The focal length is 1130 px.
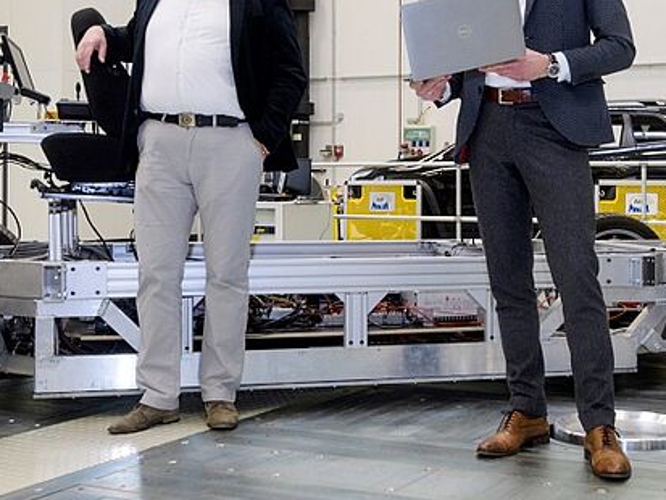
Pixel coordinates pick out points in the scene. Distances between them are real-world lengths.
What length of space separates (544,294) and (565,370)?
643 millimetres

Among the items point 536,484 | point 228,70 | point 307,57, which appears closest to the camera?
point 536,484

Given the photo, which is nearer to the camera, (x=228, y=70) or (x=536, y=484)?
(x=536, y=484)

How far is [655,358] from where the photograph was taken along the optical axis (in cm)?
468

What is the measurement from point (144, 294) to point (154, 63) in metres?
0.67

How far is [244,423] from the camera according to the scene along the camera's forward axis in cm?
340

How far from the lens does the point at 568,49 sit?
2772 mm

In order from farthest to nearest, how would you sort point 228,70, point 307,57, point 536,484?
point 307,57
point 228,70
point 536,484

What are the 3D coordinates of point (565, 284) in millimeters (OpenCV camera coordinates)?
(575, 86, 2785)

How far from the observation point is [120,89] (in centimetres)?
365

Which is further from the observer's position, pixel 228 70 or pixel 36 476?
pixel 228 70

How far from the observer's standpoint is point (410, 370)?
12.0 ft

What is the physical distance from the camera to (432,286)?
12.0 feet

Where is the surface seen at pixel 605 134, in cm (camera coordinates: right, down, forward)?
(68, -29, 278)

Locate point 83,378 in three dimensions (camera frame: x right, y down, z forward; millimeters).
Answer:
(-747, 383, 3395)

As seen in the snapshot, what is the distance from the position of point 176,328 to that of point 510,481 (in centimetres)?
114

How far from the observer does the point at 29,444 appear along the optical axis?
3.14 metres

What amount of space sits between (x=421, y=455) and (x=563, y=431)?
1.52 ft

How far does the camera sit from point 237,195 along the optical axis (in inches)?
129

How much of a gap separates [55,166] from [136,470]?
1182 mm

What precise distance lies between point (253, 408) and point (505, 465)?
1067mm

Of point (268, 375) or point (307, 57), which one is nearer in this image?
point (268, 375)

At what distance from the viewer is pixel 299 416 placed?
350 cm
